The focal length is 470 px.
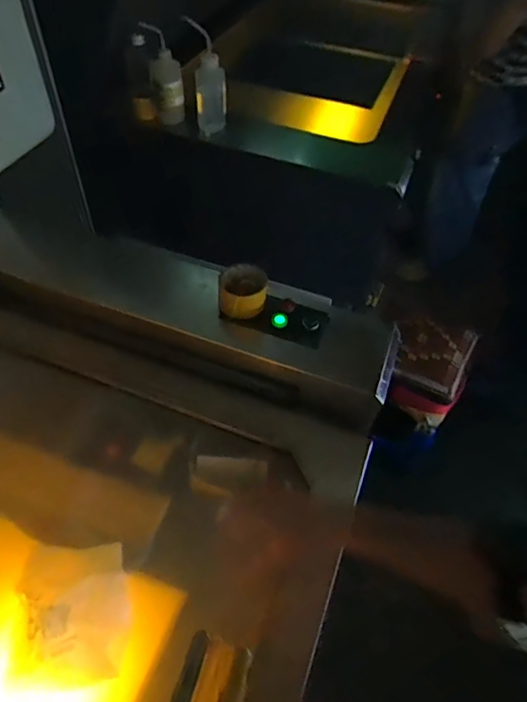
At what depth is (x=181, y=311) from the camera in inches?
67.85

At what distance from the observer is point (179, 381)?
2.909 ft

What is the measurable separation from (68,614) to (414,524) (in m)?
0.536

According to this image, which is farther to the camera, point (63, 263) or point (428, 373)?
point (63, 263)

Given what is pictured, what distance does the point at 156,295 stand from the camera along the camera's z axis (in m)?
1.675

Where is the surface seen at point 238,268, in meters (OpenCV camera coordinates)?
(-0.043, -0.139, 0.800)

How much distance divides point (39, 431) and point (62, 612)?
355mm

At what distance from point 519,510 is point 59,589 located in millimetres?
1516

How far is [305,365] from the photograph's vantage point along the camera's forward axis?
80.3 centimetres

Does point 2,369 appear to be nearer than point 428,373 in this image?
Yes

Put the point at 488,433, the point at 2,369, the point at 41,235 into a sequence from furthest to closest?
1. the point at 488,433
2. the point at 41,235
3. the point at 2,369

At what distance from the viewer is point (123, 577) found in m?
0.750

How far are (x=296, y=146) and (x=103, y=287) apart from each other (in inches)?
33.50

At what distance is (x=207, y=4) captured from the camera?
1.478 metres

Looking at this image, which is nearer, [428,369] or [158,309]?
[428,369]

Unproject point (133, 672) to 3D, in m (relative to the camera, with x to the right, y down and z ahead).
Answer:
(-0.198, 0.488, 0.699)

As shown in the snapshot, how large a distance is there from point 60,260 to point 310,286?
2.679 ft

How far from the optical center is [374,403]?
75.9 centimetres

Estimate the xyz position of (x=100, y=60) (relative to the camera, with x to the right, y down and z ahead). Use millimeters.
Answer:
(-565, -1006, 1632)

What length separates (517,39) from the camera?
123.9cm

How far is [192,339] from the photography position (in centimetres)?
80.6

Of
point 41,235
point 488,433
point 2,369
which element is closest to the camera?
point 2,369

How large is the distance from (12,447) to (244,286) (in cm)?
54.6
